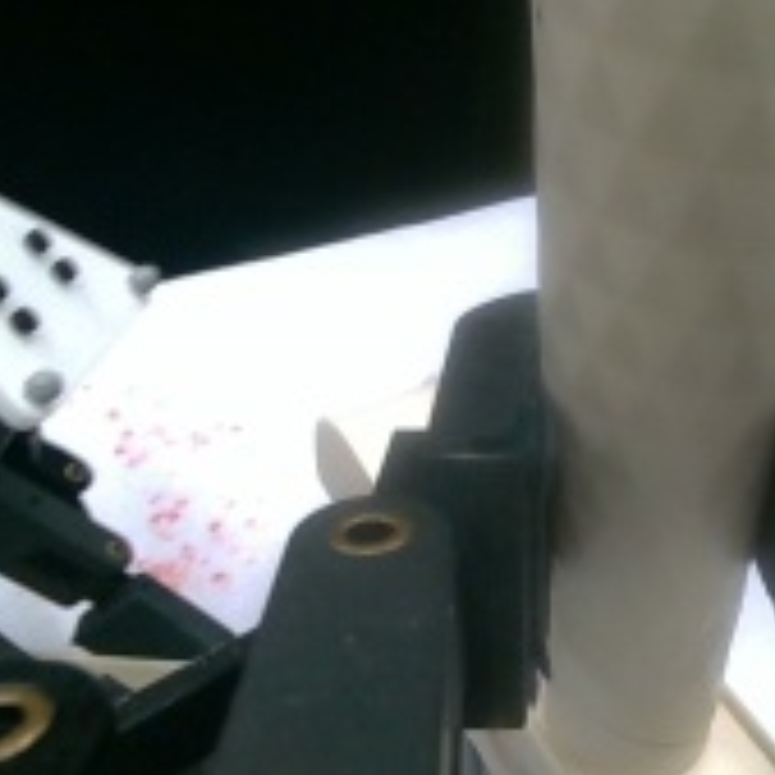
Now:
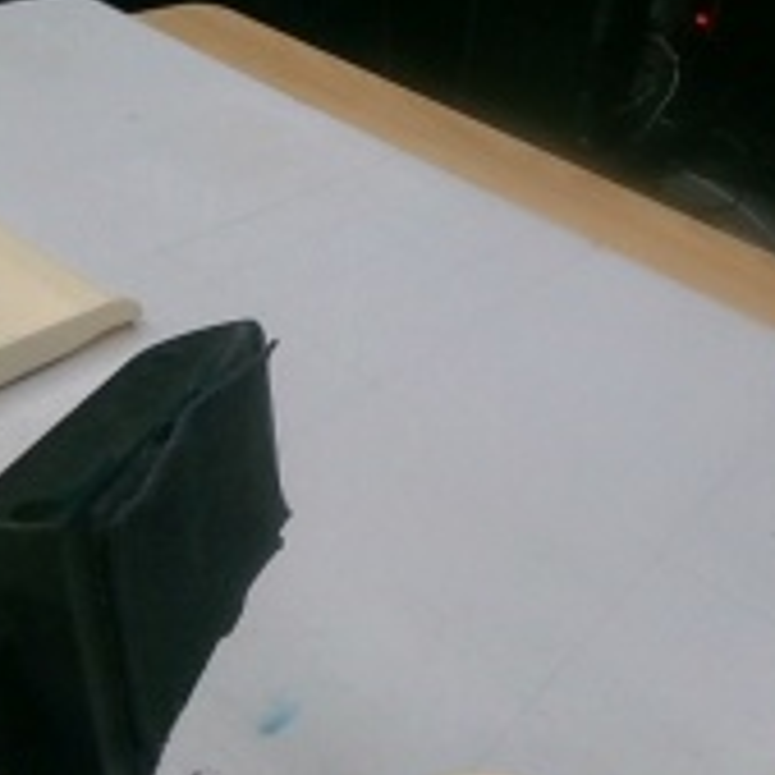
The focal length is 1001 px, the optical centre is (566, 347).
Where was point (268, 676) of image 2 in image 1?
out of view
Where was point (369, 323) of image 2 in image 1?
out of view
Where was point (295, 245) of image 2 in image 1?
out of view
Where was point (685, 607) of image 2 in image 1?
out of view
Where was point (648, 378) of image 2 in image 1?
out of view
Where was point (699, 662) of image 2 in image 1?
out of view
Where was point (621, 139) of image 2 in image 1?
out of view
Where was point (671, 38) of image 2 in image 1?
out of view
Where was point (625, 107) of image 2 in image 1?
out of view
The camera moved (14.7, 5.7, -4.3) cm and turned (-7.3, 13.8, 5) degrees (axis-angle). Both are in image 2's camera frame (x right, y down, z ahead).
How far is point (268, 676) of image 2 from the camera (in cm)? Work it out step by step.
Same point in image 1: out of view, so can't triangulate
Estimated depth ≈ 26.0 cm
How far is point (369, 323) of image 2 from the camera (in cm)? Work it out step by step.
Same point in image 1: out of view, so can't triangulate
Estimated depth ≈ 39.3 cm
